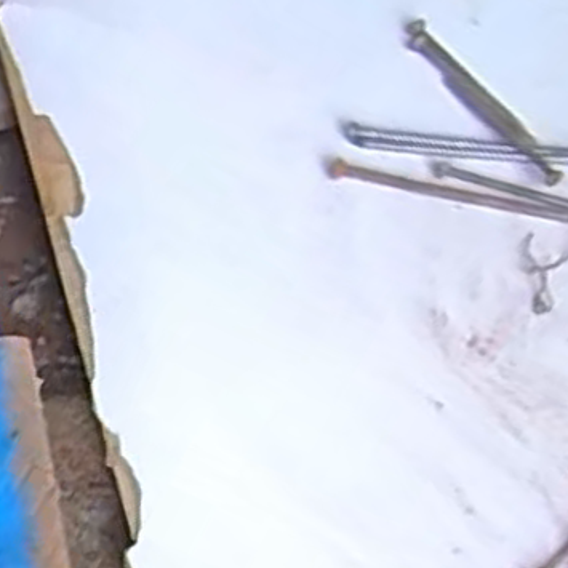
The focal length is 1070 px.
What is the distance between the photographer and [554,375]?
38.9 centimetres

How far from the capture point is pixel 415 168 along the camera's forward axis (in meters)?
0.447

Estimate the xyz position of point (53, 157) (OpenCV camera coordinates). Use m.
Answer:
(-0.097, -0.053, 0.449)

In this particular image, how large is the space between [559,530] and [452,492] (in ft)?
0.118

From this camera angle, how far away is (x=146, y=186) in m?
0.445

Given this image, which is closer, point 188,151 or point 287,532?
point 287,532

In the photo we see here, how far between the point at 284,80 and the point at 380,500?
7.89 inches

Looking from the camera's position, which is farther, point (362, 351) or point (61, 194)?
point (61, 194)

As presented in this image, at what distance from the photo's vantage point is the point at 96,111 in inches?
18.26

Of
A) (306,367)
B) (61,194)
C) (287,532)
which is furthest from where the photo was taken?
(61,194)

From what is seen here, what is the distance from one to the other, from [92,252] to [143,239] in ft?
0.070

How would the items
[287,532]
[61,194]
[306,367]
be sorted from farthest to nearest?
1. [61,194]
2. [306,367]
3. [287,532]

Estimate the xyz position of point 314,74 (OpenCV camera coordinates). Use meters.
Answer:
(0.013, -0.091, 0.474)

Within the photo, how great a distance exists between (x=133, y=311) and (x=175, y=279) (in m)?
0.022

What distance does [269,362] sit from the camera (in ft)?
1.276

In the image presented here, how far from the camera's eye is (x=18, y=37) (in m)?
0.485

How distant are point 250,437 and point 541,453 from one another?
0.099 metres

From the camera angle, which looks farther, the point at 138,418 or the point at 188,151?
the point at 188,151

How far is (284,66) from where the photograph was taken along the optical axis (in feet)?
1.563

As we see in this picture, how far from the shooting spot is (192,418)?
372 millimetres

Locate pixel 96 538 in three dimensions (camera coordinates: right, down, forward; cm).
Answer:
(-6.5, 8.8, 36.4)

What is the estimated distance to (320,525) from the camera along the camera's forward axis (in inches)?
13.86

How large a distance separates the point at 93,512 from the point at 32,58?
0.214m
